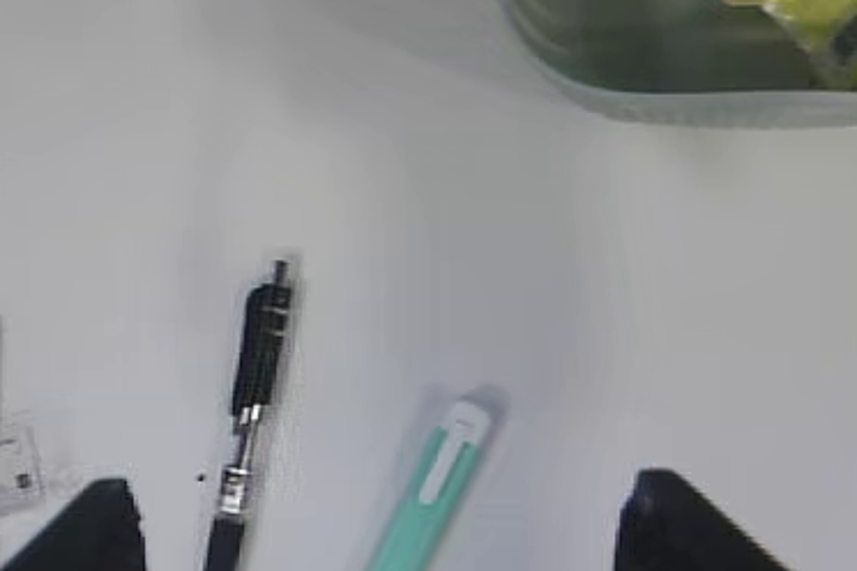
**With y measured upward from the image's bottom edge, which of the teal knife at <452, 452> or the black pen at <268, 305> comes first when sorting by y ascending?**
the teal knife

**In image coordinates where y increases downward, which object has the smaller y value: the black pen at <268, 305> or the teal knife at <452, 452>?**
the black pen

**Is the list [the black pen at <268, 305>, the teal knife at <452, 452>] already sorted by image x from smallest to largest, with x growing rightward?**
yes

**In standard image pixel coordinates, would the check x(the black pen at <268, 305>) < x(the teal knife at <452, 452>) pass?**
yes

